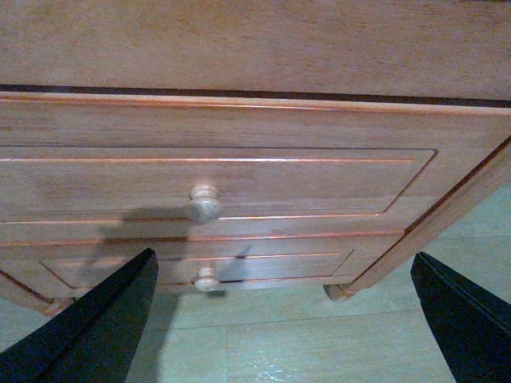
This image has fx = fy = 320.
**Question:** How far past the fingertips, in the pointing direction, is the knob at (204, 209) in mm? Answer in JSON.
**Answer:** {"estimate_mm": 85}

**Question:** Say whether the knob at (204, 209) is left of the gripper. Answer in JSON.
**Answer:** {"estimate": true}

